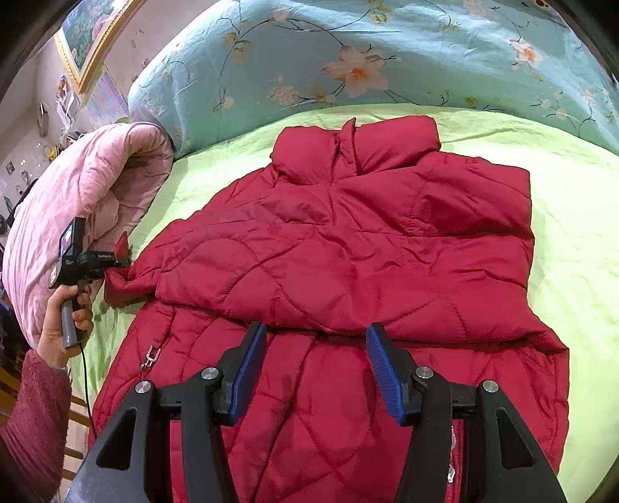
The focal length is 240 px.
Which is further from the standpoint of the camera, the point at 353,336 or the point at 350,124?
the point at 350,124

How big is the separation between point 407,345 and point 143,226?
65.8 centimetres

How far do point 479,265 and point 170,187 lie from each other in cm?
69.0

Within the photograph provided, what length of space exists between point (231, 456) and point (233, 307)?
14.0 cm

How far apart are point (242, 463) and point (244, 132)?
0.60 meters

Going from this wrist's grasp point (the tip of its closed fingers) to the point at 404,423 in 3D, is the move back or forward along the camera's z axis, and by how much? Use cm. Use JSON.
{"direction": "back", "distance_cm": 6.8}

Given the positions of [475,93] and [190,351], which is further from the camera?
[475,93]

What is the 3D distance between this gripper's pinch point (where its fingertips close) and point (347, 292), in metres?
0.05

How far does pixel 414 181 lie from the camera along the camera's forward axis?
0.639ft

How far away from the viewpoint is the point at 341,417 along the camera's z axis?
0.465ft

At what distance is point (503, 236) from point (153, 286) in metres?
0.41

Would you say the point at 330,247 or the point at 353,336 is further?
the point at 330,247

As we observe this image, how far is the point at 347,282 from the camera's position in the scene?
181 mm

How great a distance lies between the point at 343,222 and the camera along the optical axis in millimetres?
222

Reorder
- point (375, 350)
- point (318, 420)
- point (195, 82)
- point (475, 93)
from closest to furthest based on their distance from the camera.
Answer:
point (375, 350) → point (318, 420) → point (475, 93) → point (195, 82)

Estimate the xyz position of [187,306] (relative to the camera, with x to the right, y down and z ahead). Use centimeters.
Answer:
(-14.9, 4.9, 24.8)

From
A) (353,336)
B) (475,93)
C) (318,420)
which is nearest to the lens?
(318,420)

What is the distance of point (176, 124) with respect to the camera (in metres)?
0.49

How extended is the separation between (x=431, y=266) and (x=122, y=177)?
2.586 feet

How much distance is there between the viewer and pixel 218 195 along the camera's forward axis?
15.15 inches

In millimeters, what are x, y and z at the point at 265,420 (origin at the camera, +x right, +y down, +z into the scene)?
(-39, 124, 157)

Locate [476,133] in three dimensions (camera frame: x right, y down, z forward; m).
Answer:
(0.270, -0.217, 0.281)

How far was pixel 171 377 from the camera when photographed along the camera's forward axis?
20.4 cm

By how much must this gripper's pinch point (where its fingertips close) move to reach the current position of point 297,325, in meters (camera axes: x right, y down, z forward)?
(-0.015, 0.013, 0.061)

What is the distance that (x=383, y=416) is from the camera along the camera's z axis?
0.13 m

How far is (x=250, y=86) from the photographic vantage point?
37.5 cm

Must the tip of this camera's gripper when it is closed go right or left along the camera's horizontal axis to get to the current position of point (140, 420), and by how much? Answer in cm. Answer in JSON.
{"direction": "left", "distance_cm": 5.4}
